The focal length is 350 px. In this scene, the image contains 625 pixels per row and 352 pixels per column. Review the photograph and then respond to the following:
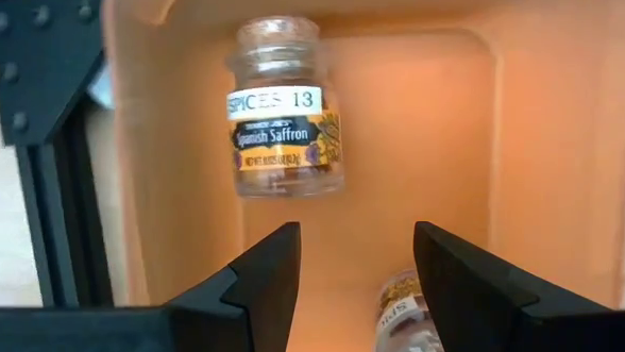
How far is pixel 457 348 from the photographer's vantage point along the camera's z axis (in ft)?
0.250

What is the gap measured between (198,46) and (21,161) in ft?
0.325

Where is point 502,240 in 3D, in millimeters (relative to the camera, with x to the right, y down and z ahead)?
(80, 28, 142)

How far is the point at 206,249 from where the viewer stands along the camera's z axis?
0.149 meters

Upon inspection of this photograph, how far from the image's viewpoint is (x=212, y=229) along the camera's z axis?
0.153 m

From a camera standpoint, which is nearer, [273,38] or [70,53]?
[273,38]

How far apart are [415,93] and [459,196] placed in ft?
0.155

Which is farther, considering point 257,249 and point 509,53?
point 509,53

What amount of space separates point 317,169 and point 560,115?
10.1cm

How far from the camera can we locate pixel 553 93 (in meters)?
0.133

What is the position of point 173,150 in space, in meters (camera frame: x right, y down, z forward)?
(-0.051, -0.009, 0.128)

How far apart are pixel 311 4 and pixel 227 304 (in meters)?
0.105

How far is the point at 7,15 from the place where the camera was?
145 millimetres

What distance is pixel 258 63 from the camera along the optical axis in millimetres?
117

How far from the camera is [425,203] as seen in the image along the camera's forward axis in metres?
0.147

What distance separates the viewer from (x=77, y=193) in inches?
6.43

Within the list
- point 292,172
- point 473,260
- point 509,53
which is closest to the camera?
point 473,260
